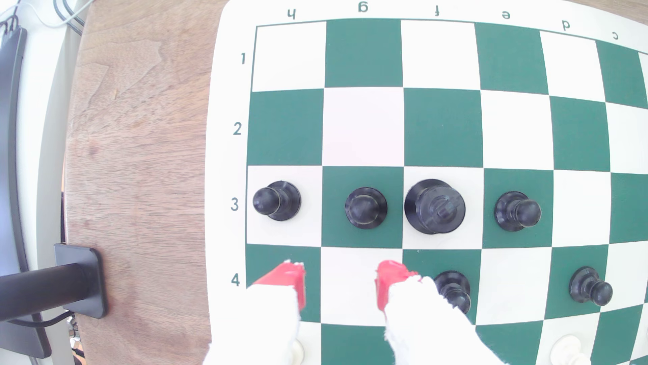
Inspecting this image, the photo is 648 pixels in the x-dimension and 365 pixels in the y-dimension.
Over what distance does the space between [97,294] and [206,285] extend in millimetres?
83

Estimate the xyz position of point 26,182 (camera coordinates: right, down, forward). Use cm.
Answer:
(-25.8, -0.7, 24.2)

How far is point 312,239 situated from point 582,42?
18.1cm

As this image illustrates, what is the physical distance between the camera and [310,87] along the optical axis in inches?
7.78

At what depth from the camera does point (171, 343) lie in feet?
0.682

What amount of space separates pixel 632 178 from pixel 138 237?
279 mm

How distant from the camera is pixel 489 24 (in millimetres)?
185

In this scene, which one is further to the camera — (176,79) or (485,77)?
(176,79)

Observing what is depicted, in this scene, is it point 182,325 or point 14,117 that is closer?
point 182,325

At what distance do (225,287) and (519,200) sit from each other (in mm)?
149

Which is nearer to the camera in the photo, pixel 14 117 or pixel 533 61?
pixel 533 61

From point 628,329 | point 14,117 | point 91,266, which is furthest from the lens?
point 14,117

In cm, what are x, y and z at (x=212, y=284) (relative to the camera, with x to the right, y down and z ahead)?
(-6.7, 4.9, 20.3)

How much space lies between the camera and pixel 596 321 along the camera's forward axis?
0.173 m

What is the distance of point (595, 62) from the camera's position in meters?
0.175

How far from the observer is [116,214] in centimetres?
21.5

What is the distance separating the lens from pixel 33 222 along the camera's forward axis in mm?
240

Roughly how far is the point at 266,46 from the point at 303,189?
77mm

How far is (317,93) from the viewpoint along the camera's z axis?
19.7 cm

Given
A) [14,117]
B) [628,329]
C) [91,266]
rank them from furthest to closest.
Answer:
[14,117], [91,266], [628,329]

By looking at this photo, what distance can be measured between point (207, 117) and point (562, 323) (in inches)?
8.50

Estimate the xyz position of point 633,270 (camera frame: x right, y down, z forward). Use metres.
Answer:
(0.163, 0.044, 0.170)

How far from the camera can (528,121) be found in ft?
0.597
